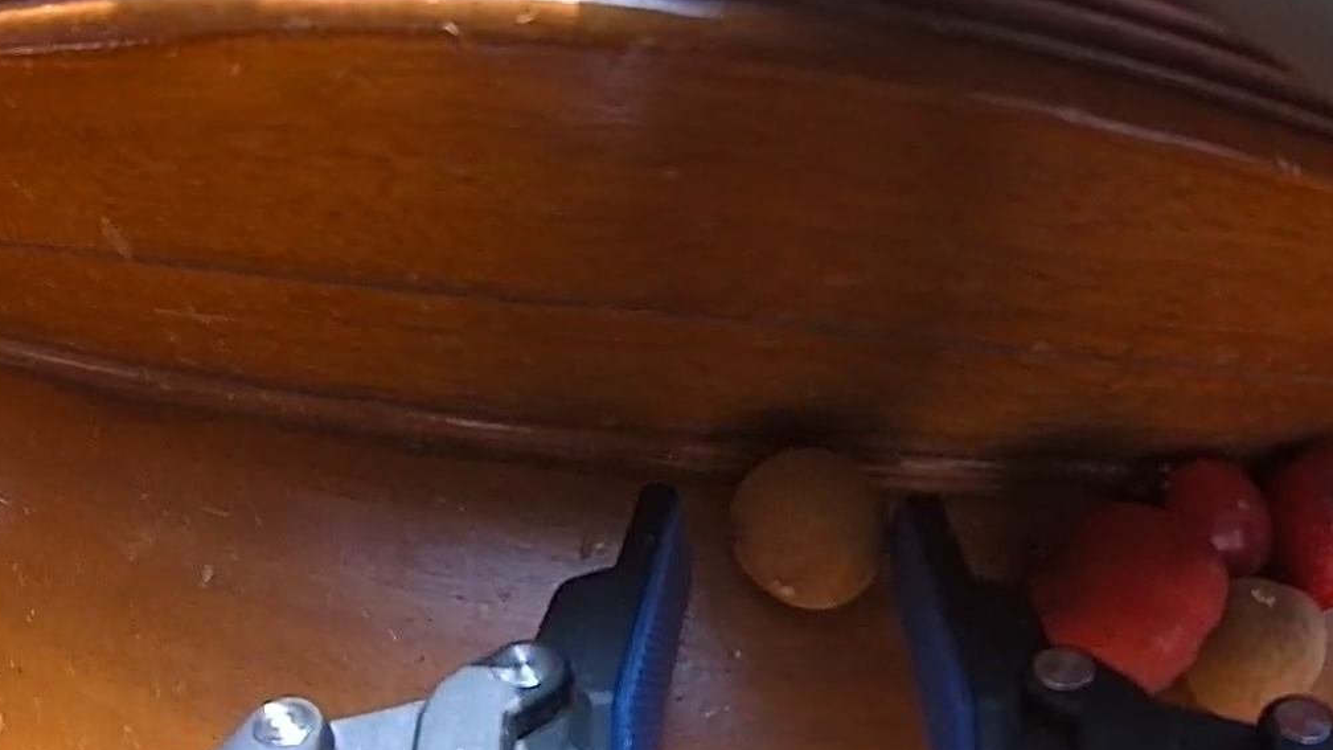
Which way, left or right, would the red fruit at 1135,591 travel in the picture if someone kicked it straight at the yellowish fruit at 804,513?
left
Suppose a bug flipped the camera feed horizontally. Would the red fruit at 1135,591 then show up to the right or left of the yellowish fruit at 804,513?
left
